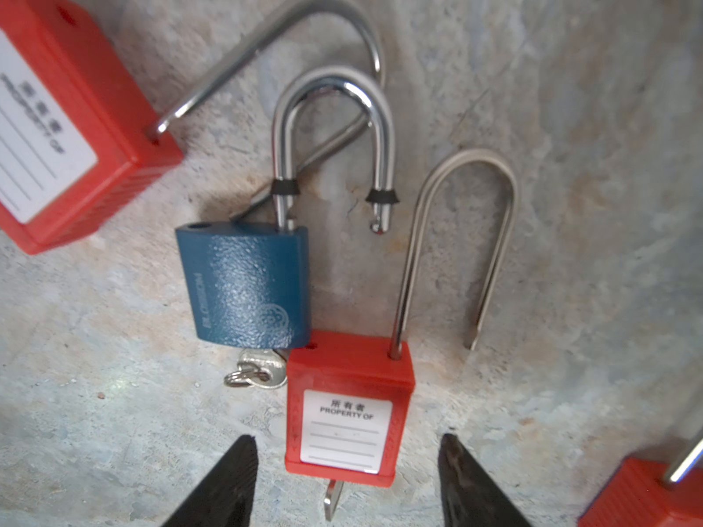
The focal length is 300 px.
Which sits closer to the frame's left border: the red padlock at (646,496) or the shackle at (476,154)?
a) the red padlock b) the shackle
b
Which would a vertical shutter slit moving right-to-left across the frame expose first, the red padlock or the shackle?
a) the red padlock b) the shackle
a
